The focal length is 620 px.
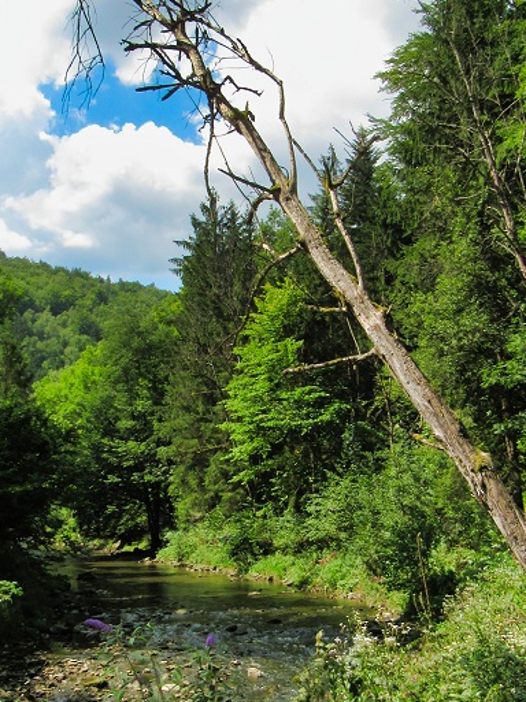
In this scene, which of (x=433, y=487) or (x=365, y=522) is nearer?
(x=433, y=487)

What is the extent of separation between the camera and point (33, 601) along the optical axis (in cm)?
1364

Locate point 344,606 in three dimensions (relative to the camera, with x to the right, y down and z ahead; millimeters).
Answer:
(2044, 6506, 15817)

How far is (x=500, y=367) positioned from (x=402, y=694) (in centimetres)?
1116

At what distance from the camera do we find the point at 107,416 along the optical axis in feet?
119

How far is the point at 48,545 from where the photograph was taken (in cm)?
1449

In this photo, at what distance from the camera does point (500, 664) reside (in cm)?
527

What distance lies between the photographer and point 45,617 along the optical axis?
1357 cm

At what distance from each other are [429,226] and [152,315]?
29346 millimetres

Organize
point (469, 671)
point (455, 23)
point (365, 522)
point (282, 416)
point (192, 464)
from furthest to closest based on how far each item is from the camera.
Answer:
point (192, 464), point (282, 416), point (365, 522), point (455, 23), point (469, 671)

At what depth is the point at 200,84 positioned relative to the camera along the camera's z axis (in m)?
5.43

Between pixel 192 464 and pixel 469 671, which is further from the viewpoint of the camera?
pixel 192 464

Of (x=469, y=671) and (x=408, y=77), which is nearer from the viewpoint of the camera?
(x=469, y=671)

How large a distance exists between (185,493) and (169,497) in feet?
17.8

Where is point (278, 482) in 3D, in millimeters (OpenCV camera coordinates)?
(614, 5435, 25572)

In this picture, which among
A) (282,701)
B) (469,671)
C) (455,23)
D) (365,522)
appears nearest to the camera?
(469,671)

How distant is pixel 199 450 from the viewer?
2838cm

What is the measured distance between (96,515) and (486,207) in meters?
28.6

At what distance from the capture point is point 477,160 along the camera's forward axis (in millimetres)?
13103

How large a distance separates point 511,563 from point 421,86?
12.7 metres

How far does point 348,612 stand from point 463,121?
1145cm

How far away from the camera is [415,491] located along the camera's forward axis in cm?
1448

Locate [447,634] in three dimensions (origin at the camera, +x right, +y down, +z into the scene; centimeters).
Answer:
(226, 350, 775)
